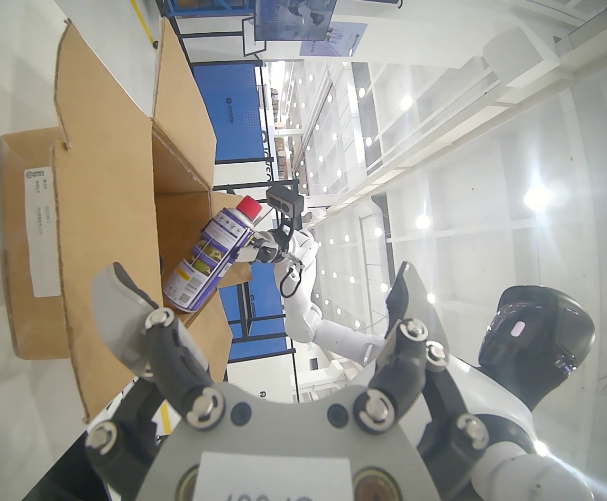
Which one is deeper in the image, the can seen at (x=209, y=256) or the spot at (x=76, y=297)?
I'd go with the can seen at (x=209, y=256).
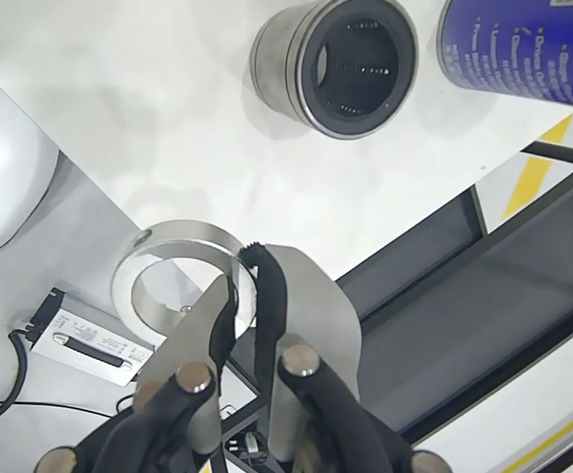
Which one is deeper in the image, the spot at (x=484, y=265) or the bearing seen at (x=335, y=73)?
I'd go with the spot at (x=484, y=265).
